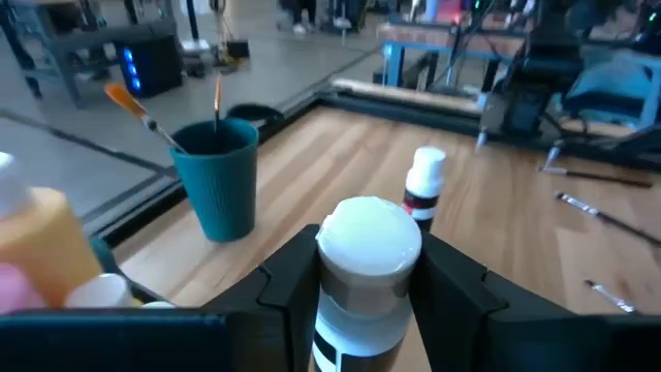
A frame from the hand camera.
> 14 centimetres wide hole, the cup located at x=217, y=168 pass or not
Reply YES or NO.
YES
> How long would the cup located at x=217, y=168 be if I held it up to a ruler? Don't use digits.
Twelve centimetres
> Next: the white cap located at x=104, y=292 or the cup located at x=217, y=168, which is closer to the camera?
The white cap
